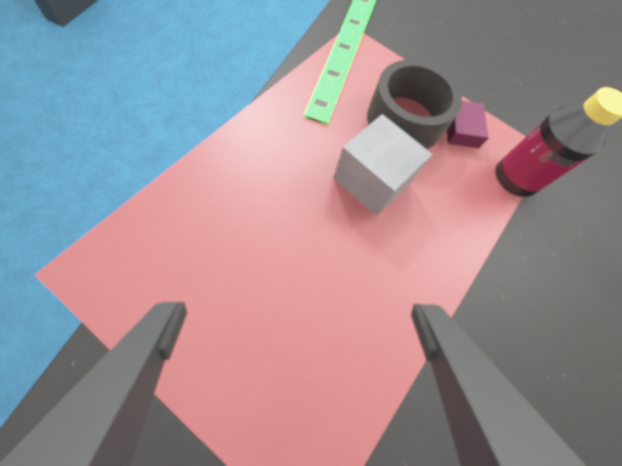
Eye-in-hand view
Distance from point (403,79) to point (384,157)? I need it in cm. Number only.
15
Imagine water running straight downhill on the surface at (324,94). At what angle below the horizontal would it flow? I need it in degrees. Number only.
0
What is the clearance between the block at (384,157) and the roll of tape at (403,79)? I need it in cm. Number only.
2
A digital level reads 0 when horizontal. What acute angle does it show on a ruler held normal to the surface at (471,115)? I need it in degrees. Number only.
90
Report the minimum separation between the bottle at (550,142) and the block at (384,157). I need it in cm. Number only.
11
